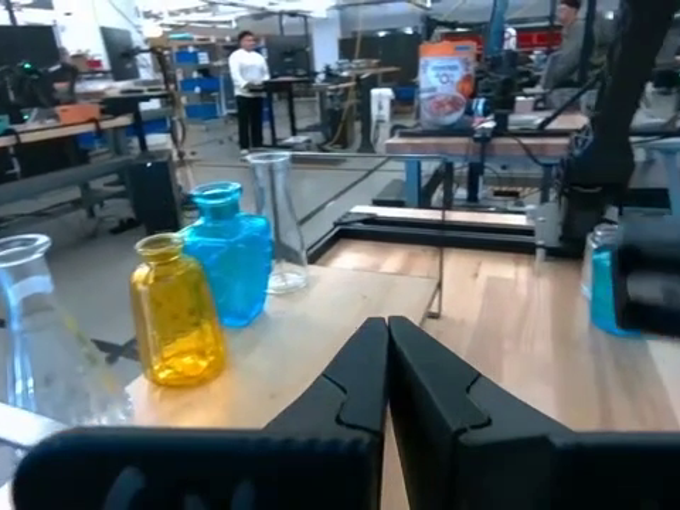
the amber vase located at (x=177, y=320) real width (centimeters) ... 5.6
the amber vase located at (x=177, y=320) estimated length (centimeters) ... 11.5
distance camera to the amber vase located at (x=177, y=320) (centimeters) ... 33.6
